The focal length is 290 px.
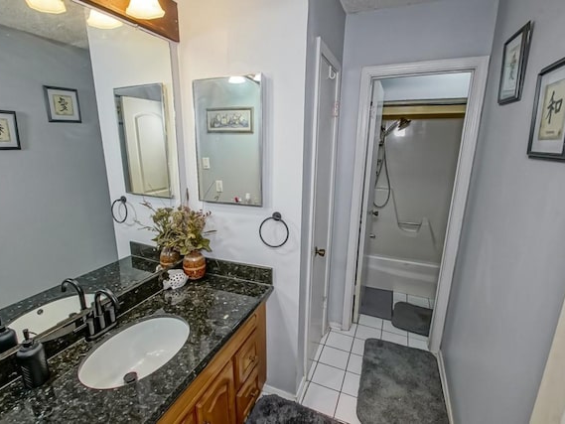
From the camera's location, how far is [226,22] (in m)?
1.41

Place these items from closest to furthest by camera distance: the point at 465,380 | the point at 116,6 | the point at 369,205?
the point at 116,6 < the point at 465,380 < the point at 369,205

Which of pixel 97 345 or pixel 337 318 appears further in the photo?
pixel 337 318

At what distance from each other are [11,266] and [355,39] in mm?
2263

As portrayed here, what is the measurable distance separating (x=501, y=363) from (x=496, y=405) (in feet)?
0.53

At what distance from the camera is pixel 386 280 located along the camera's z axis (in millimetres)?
3199

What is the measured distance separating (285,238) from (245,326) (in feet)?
1.59

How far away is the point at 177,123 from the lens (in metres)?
1.61

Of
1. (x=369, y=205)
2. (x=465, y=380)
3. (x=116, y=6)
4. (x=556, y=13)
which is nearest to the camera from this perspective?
(x=556, y=13)

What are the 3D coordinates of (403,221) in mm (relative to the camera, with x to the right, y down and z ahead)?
(1419, 116, 3417)

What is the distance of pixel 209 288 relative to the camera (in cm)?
156

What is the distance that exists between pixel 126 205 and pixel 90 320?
55cm

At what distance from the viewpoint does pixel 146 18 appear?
1.35 m

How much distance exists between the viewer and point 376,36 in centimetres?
195

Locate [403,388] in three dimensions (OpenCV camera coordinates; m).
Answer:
(0.81, 1.18, 1.94)

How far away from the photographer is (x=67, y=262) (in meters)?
1.12

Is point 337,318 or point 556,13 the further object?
point 337,318

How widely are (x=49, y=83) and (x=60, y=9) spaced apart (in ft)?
1.01

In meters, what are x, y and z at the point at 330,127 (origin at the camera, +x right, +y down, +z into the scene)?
(0.32, -0.57, 1.93)

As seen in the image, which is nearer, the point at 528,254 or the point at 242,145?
the point at 528,254

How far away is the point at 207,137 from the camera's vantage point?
1564 millimetres

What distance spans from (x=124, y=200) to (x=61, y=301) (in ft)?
1.70

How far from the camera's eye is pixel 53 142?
103 cm
